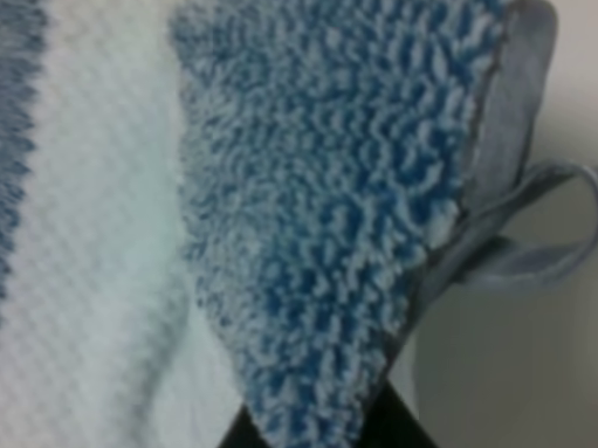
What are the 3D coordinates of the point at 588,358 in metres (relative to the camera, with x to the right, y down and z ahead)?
(0.104, 0.049, 0.259)

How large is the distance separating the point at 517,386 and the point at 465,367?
20 mm

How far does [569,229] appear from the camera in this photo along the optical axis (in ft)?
0.79

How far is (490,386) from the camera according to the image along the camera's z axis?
10.26 inches

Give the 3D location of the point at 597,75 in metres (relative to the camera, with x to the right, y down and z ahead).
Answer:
(0.104, -0.052, 0.254)

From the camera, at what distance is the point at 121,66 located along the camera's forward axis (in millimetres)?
202

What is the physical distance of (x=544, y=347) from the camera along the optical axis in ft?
0.85

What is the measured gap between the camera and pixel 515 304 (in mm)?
258

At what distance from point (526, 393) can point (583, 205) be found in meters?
0.07

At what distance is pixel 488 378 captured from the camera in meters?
0.26

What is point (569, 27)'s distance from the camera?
0.25 meters

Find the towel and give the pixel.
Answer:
[100,220]

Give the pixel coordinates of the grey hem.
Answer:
(514,104)

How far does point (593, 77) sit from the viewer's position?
0.832ft
